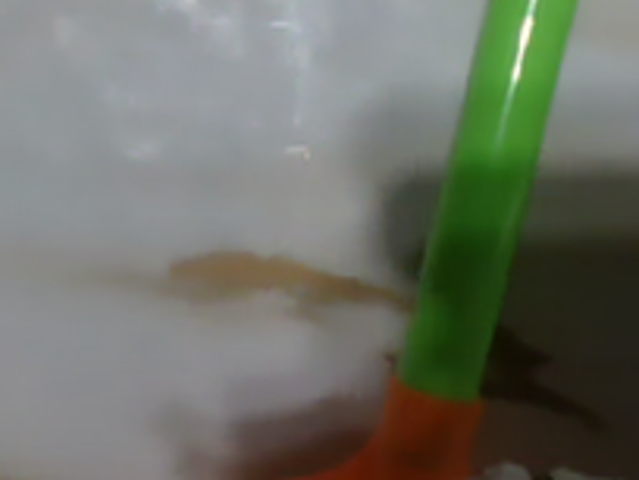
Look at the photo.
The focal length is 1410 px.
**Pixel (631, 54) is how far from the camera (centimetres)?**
Somewhere near 33.4 centimetres.

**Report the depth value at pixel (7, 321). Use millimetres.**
Around 344 millimetres.

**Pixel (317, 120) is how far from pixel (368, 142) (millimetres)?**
approx 13 millimetres

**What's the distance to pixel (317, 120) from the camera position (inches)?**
It's roughly 13.2 inches from the lens.

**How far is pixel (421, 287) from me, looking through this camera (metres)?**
Depth: 0.323 metres.

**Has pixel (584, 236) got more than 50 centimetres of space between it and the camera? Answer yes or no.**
No.

